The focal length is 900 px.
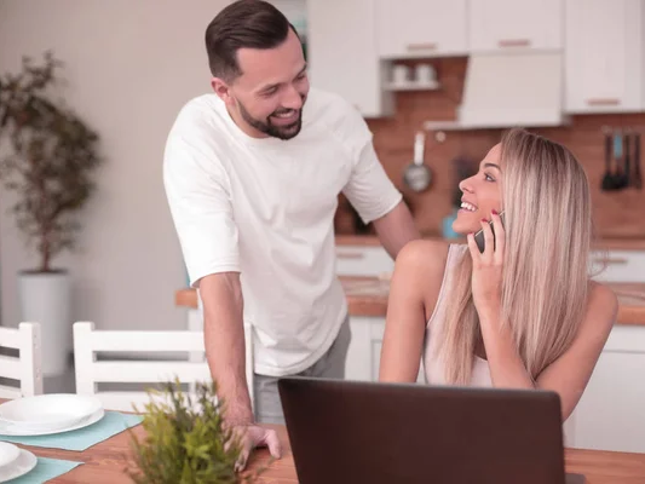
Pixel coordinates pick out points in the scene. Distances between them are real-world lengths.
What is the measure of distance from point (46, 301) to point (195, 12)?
2.02 metres

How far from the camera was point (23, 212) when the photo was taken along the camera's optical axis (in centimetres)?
608

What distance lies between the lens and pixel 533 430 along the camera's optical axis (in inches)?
39.5

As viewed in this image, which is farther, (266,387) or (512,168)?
(266,387)

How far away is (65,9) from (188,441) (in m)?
5.48

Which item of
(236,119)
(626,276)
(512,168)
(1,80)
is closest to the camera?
(512,168)

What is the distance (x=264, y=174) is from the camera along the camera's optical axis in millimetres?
2208

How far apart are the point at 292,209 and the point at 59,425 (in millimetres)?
792

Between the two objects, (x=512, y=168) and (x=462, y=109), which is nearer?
(x=512, y=168)

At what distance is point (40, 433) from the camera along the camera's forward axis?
67.2 inches

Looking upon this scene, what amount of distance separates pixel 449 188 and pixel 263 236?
322cm

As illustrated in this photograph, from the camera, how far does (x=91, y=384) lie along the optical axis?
221 centimetres

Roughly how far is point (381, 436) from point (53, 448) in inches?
32.8

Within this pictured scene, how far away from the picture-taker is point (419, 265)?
190 cm

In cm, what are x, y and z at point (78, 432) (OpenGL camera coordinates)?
(-47, -37, -175)

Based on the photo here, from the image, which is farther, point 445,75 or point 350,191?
point 445,75

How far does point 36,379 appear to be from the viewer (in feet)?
7.18

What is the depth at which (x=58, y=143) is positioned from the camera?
220 inches

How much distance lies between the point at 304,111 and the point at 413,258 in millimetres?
598

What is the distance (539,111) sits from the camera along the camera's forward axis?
15.3 feet

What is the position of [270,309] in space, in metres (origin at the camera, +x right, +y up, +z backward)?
(-0.13, -0.17, -2.26)

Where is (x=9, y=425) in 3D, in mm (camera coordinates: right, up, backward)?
(-609, -356, -1755)

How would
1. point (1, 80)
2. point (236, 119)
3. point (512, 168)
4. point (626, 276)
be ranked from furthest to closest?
point (1, 80) → point (626, 276) → point (236, 119) → point (512, 168)
